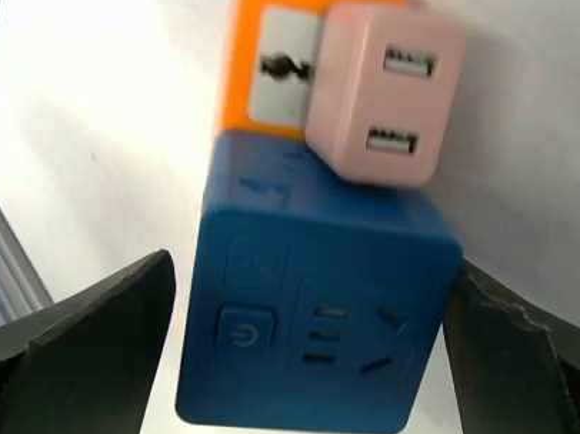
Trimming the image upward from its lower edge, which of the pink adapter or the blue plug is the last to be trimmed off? the pink adapter
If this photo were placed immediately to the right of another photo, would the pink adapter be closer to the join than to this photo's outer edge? no
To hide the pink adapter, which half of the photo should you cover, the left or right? right
